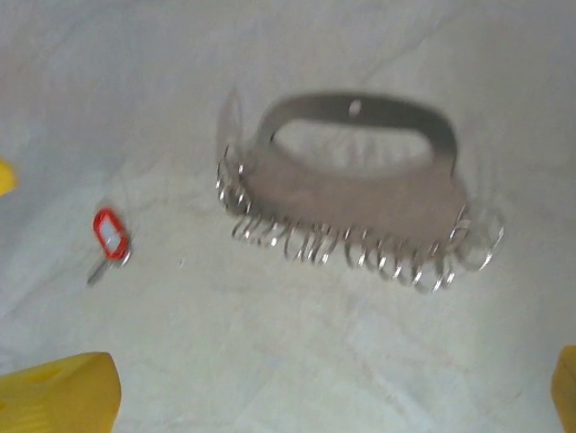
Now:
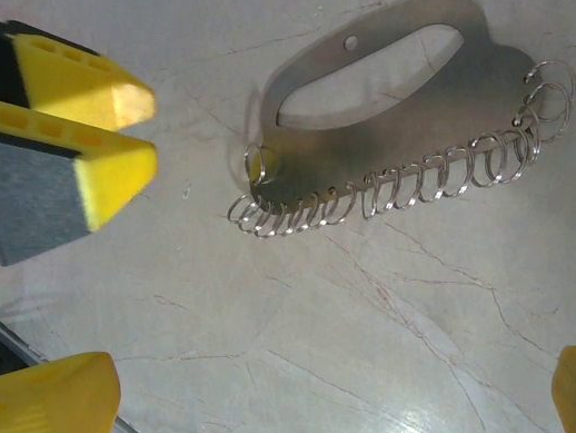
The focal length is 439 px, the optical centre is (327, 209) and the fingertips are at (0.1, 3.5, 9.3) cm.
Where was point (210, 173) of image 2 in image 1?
[206, 245]
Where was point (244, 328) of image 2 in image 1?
[233, 397]
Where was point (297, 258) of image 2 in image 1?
[288, 333]
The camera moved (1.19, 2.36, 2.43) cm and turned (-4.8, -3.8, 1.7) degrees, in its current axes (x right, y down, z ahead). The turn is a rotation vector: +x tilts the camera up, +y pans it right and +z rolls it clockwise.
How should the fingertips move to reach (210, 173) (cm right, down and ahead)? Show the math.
Same point in image 1: (206, 245)
Lens distortion: small
Corrected for the turn = (206, 245) rotated by (4.8, 3.8, -1.7) degrees = (238, 211)
Parallax in y = 211 - 173 = 38 px
Pixels from centre = 211 - 209 = 2 px
Depth = (focal length * move down - pixels from centre * move ahead) / parallax = (439 * 2.36 - 2 * 2.43) / 38 = (1036.04 - 4.86) / 38 = 1031.18 / 38 = 27.1 cm
Right of the camera = (x - centre x) * depth / focal length = (210 - 327) * 27.1 / 439 = -7.2 cm
Down from the camera = (y - centre y) * depth / focal length = (173 - 209) * 27.1 / 439 = -2.2 cm
From the fingertips = (right, down, depth) - fingertips = (-7.2, -2.2, 27.1) - (0.1, 3.5, 9.3) = (-7.3, -5.7, 17.8) cm
Would closing now pinch that exact spot? no
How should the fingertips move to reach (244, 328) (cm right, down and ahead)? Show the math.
Same point in image 1: (233, 397)
Lens distortion: small
Corrected for the turn = (233, 397) rotated by (4.8, 3.8, -1.7) degrees = (270, 355)
Parallax in y = 355 - 328 = 27 px
Pixels from centre = 355 - 209 = 146 px
Depth = (focal length * move down - pixels from centre * move ahead) / parallax = (439 * 2.36 - 146 * 2.43) / 27 = (1036.04 - 354.78) / 27 = 681.26 / 27 = 25.2 cm
Right of the camera = (x - centre x) * depth / focal length = (244 - 327) * 25.2 / 439 = -4.8 cm
Down from the camera = (y - centre y) * depth / focal length = (328 - 209) * 25.2 / 439 = 6.8 cm
From the fingertips = (right, down, depth) - fingertips = (-4.8, 6.8, 25.2) - (0.1, 3.5, 9.3) = (-4.9, 3.3, 15.9) cm
Would closing now pinch that exact spot? no
